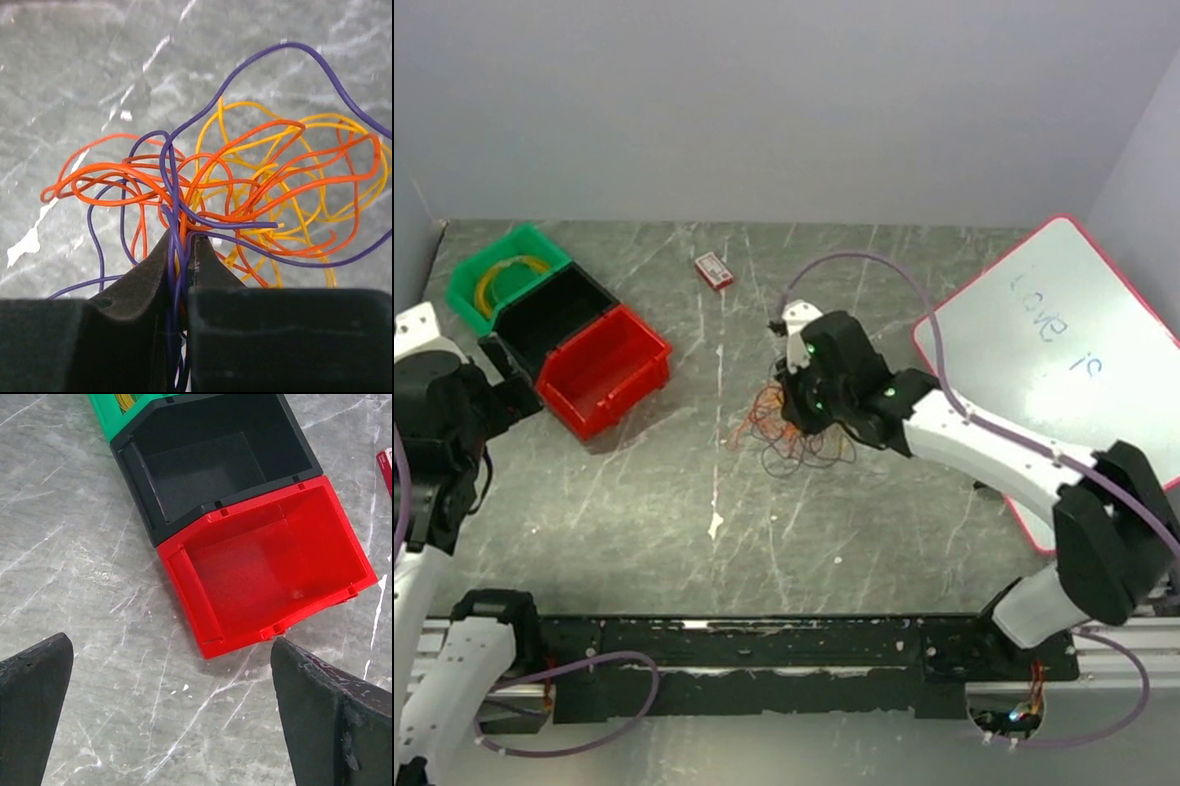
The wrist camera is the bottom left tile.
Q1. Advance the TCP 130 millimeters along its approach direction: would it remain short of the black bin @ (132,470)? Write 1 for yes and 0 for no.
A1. 1

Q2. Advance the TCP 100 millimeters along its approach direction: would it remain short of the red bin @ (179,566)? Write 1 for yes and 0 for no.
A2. 1

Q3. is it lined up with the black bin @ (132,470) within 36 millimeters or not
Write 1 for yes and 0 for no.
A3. 0

